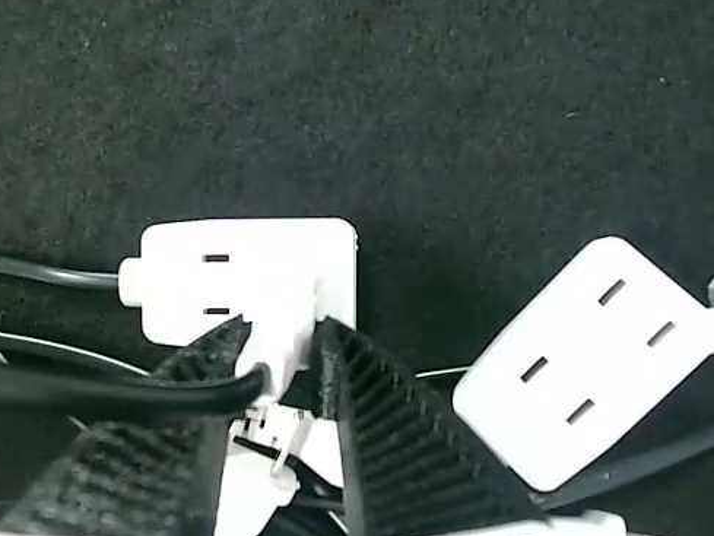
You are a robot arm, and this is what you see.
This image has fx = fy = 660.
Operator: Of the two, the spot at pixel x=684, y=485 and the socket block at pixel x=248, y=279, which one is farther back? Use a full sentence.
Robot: Given the spot at pixel x=684, y=485 and the socket block at pixel x=248, y=279, the farther one from the lens is the spot at pixel x=684, y=485.
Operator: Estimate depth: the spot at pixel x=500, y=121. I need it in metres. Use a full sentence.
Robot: The image puts the spot at pixel x=500, y=121 at a depth of 0.157 m.
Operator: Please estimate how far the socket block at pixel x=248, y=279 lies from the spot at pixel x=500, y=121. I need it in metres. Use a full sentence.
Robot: Going straight from the socket block at pixel x=248, y=279 to the spot at pixel x=500, y=121 covers 0.070 m.
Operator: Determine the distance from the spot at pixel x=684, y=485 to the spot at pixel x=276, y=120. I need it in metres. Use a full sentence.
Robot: The direct distance between the spot at pixel x=684, y=485 and the spot at pixel x=276, y=120 works out to 0.126 m.
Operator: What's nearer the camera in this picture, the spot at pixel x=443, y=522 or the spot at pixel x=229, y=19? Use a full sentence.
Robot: Out of the spot at pixel x=443, y=522 and the spot at pixel x=229, y=19, closest to the camera is the spot at pixel x=443, y=522.
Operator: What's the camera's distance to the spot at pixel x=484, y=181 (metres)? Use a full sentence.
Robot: The spot at pixel x=484, y=181 is at a depth of 0.158 m.
